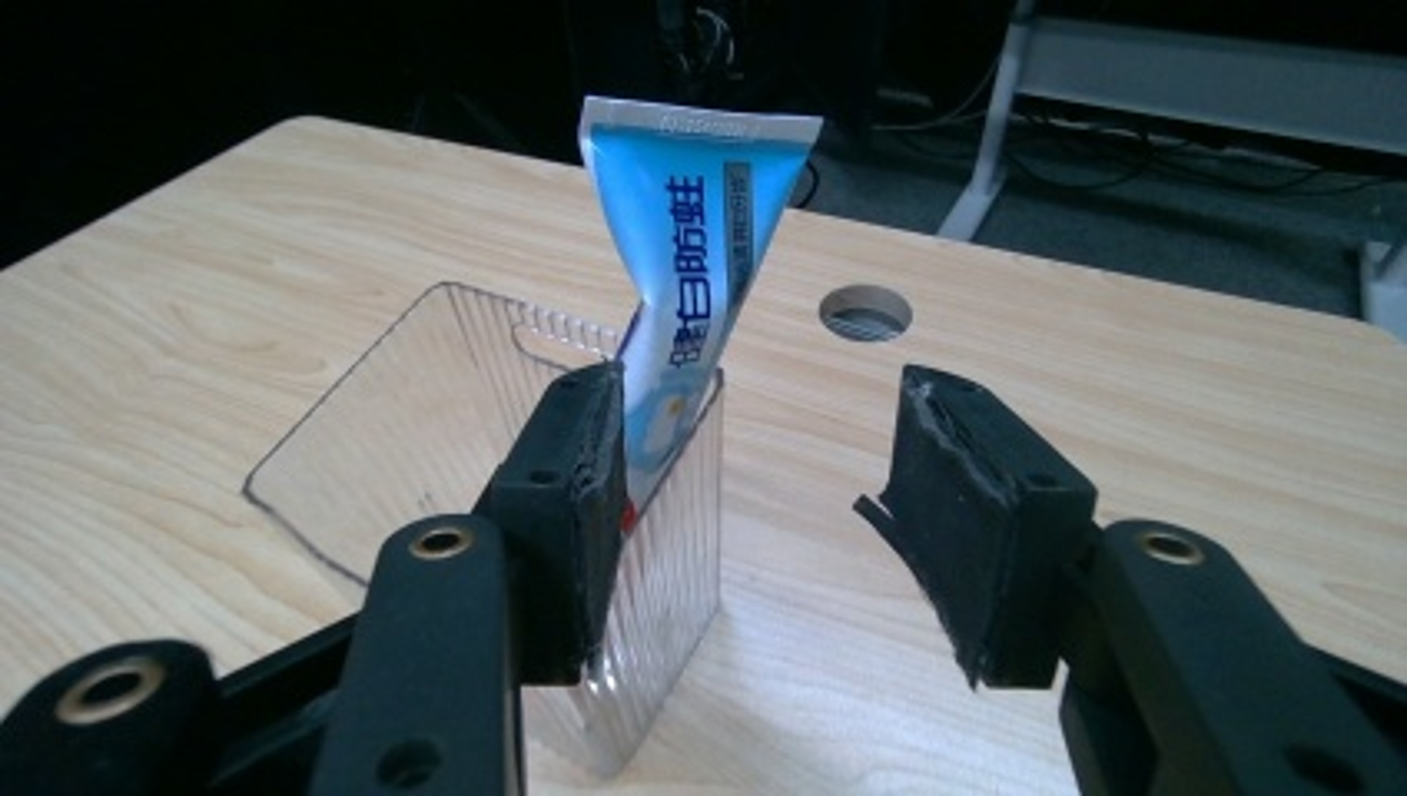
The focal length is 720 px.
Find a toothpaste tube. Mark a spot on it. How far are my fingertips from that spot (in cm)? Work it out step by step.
Where the fingertips would meet: pixel (759, 439), depth ≈ 11.2 cm
Toothpaste tube: pixel (691, 167), depth ≈ 15.8 cm
Forward = object depth - fingertip depth = 15.8 - 11.2 = 4.6 cm
Right of the fingertips ≈ -1.1 cm
Down from the fingertips ≈ -5.7 cm
Straight-line distance = √(forward² + right² + down²) = √(4.6² + (-1.1)² + (-5.7)²) = 7.4 cm
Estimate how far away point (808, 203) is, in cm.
162.4
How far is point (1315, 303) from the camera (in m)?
1.285
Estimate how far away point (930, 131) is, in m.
1.795
